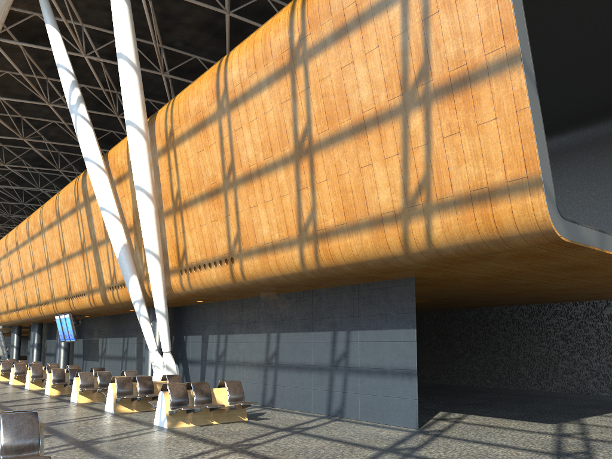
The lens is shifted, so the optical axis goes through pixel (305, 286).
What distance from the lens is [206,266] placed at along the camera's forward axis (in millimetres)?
13586

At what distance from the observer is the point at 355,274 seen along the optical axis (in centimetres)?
1040

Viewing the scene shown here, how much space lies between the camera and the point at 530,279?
11.0 metres

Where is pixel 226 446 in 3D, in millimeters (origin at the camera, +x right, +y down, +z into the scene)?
(-1305, 2627, 8682)

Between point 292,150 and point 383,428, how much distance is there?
5.79m

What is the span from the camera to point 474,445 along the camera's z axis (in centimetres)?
875

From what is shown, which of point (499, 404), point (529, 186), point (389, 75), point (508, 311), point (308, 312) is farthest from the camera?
point (508, 311)

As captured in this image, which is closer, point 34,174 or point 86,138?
point 86,138

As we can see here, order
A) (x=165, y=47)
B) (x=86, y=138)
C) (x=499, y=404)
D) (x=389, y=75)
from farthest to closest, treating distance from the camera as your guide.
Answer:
(x=165, y=47) > (x=86, y=138) > (x=499, y=404) > (x=389, y=75)

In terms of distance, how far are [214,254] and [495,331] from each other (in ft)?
41.5

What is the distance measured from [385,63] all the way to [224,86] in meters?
4.62

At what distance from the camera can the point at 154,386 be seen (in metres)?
13.7

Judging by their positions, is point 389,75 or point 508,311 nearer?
point 389,75

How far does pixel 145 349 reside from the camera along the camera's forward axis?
19099 millimetres

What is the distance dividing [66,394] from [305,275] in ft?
36.7

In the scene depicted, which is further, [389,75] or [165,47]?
[165,47]

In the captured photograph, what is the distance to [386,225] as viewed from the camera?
8.85 metres

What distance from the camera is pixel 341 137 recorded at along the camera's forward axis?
926 centimetres

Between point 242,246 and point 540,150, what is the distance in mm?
7058

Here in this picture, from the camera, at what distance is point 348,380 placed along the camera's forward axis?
12.0m

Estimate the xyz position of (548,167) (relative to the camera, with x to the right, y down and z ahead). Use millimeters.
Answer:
(3204, -1578, 6948)

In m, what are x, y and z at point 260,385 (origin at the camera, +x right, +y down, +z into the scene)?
(-1.27, 2.74, 14.65)

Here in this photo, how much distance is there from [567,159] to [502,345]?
285 inches
